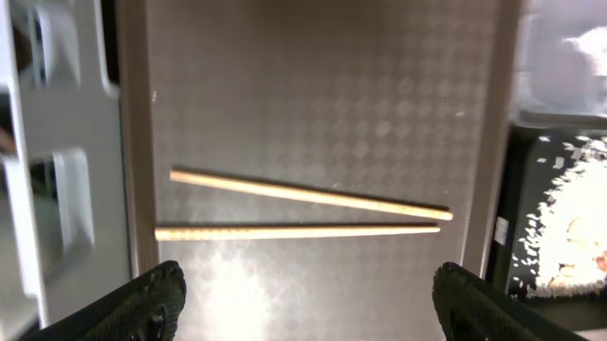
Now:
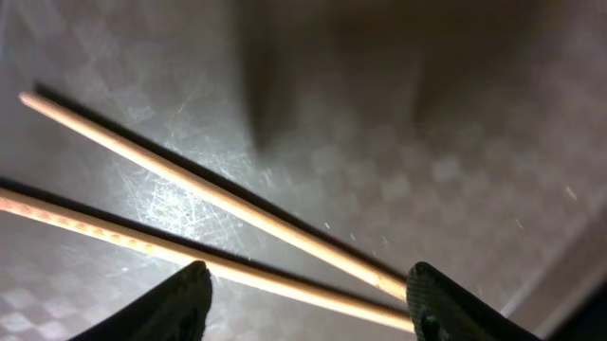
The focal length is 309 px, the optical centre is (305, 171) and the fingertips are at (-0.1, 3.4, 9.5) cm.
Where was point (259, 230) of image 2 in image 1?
[298, 202]
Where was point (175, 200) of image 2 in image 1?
[250, 201]
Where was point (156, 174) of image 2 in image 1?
[237, 191]
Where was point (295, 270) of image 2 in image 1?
[326, 218]
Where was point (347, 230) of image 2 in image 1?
[346, 183]
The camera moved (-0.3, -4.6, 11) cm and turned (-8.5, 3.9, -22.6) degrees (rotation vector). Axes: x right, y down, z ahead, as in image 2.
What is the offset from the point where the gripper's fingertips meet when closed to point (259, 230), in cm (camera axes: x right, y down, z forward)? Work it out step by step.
Match in image 1: (298, 202)
Lens distortion: small
With the camera's turn undone = (298, 202) rotated by (8.5, -3.9, 22.6) degrees = (275, 148)
Shift in y = 148 - 230 = -82 px
Pixels from centre = 148 - 171 = -23 px
Depth = (focal length * move down - pixels from centre * move ahead) / shift = (309 * (-4.6) - (-23) * 11) / (-82) = (-1421.4 - (-253)) / (-82) = -1168.4 / (-82) = 14.2 cm
Right of the camera = (x - centre x) * depth / focal length = (259 - 305) * 14.2 / 309 = -2.1 cm
Down from the camera = (y - centre y) * depth / focal length = (230 - 171) * 14.2 / 309 = 2.7 cm
From the fingertips = (right, down, depth) - fingertips = (-2.1, 2.7, 14.2) - (-0.1, 3.4, 9.5) = (-2.0, -0.7, 4.7) cm
Between the fingers? no
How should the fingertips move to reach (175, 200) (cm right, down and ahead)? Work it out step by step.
Match in image 1: (250, 201)
Lens distortion: small
With the camera's turn undone = (250, 201) rotated by (8.5, -3.9, 22.6) degrees = (230, 128)
Shift in y = 128 - 200 = -72 px
Pixels from centre = 128 - 171 = -43 px
Depth = (focal length * move down - pixels from centre * move ahead) / shift = (309 * (-4.6) - (-43) * 11) / (-72) = (-1421.4 - (-473)) / (-72) = -948.4 / (-72) = 13.2 cm
Right of the camera = (x - centre x) * depth / focal length = (175 - 305) * 13.2 / 309 = -5.6 cm
Down from the camera = (y - centre y) * depth / focal length = (200 - 171) * 13.2 / 309 = 1.2 cm
From the fingertips = (right, down, depth) - fingertips = (-5.6, 1.2, 13.2) - (-0.1, 3.4, 9.5) = (-5.5, -2.2, 3.7) cm
Between the fingers? no
